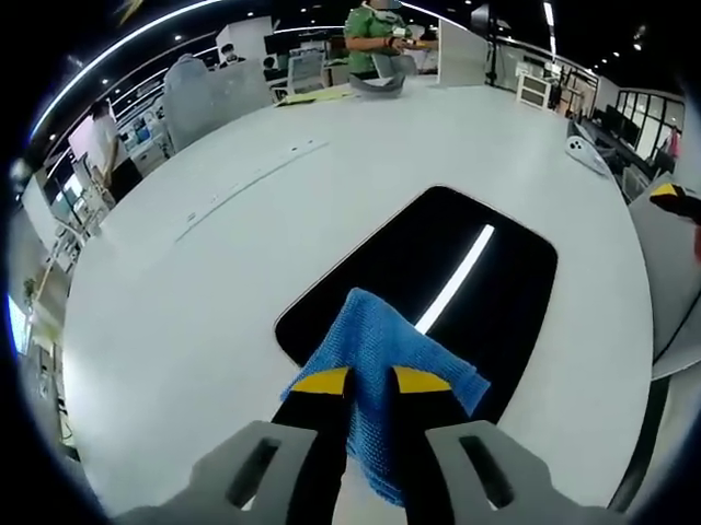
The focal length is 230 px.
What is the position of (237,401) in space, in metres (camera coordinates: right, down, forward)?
(-0.089, 0.095, 0.126)

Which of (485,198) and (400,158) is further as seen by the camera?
(400,158)

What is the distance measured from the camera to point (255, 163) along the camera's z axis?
33.7 centimetres

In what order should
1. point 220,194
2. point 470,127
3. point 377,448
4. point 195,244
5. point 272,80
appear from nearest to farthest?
point 377,448 < point 195,244 < point 220,194 < point 470,127 < point 272,80

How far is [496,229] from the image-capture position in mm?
199

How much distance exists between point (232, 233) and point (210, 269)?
0.05 metres

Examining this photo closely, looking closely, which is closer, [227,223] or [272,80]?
[227,223]

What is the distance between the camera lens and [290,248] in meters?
0.21

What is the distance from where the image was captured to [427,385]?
8.9cm

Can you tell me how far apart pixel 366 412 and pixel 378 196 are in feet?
0.69

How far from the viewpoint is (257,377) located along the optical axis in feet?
0.45

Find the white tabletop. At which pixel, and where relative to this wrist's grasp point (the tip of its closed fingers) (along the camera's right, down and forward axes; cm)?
[197,295], offset (-15.8, -2.3, 5.8)

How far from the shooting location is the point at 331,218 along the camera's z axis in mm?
228

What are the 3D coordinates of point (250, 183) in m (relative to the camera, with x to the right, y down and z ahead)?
(-0.166, -0.125, 0.296)

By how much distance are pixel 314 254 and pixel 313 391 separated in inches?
5.23

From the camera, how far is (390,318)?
135 mm

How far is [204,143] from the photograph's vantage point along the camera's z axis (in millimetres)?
520

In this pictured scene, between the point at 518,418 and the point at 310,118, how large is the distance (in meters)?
0.64
